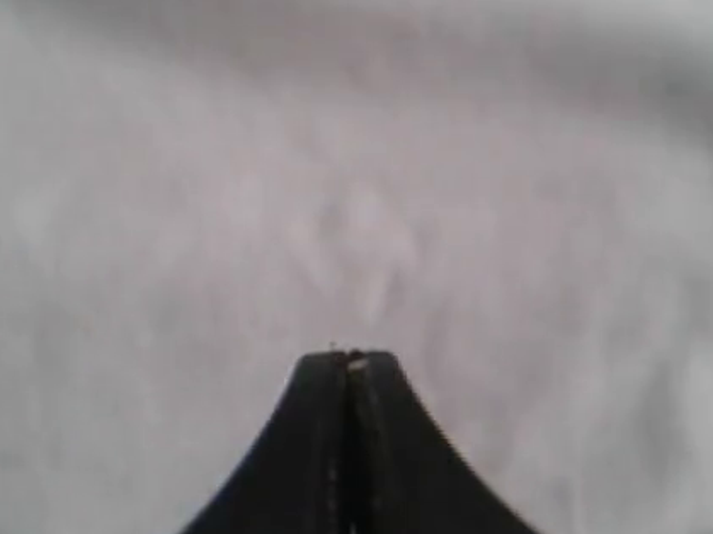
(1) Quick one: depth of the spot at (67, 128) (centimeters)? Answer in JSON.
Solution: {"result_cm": 20.4}
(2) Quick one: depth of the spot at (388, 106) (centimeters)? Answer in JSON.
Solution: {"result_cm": 21.6}
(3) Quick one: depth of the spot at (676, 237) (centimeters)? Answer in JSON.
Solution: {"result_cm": 21.9}
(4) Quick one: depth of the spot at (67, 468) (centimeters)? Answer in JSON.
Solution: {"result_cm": 18.9}
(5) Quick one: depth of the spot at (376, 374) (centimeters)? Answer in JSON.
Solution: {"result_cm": 10.8}
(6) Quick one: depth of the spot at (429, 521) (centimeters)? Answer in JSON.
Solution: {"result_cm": 7.7}
